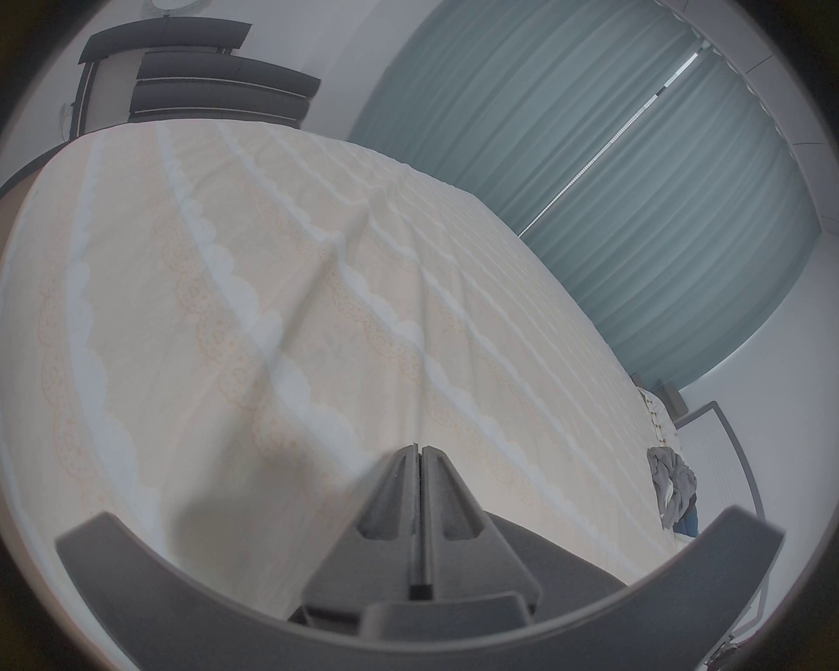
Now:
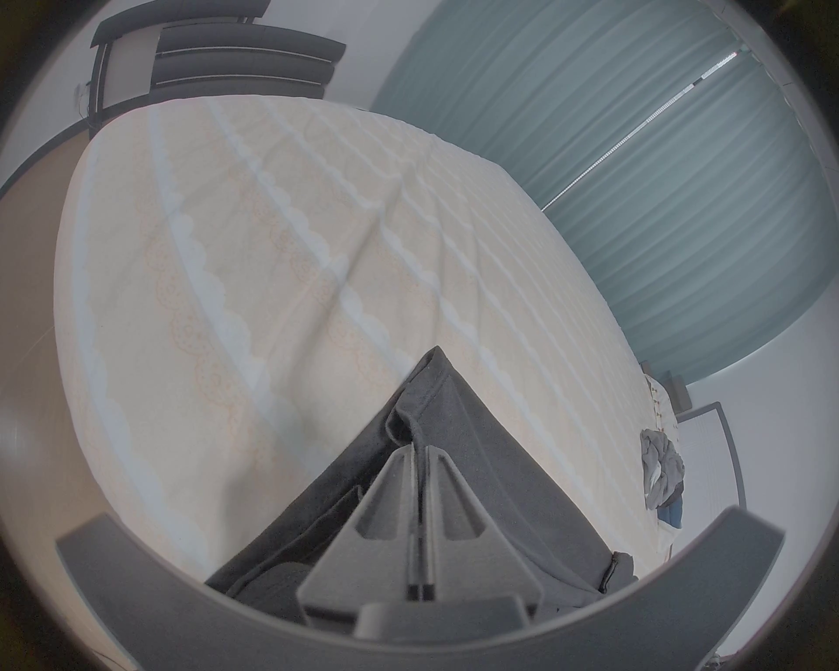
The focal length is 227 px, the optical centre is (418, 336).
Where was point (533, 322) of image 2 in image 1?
[535, 364]
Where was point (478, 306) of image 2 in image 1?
[473, 359]
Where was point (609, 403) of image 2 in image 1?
[617, 434]
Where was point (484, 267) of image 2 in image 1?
[474, 305]
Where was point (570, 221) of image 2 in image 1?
[548, 243]
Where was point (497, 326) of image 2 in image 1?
[499, 382]
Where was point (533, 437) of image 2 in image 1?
[554, 514]
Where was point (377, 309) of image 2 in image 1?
[330, 394]
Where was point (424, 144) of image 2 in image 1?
[397, 172]
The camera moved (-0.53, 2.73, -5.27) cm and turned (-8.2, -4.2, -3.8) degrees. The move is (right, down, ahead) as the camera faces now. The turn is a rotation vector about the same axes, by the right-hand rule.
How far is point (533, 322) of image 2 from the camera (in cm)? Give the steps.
Same point in image 1: (535, 364)
Lens distortion: too large to triangulate
Estimated depth ~ 28.6 cm
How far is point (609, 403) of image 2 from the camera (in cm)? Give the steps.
Same point in image 1: (617, 434)
Lens distortion: too large to triangulate
Estimated depth ~ 35.9 cm
